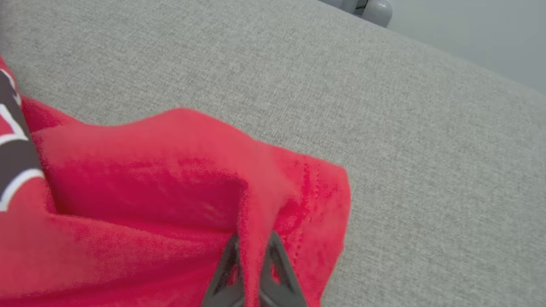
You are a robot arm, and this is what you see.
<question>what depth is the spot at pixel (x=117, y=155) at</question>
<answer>about 0.120 m</answer>
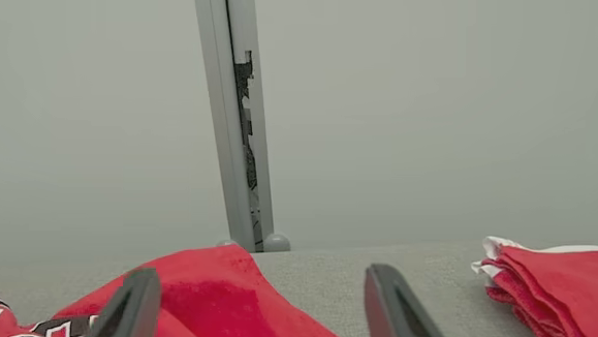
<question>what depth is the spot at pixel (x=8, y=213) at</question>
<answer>about 0.723 m</answer>
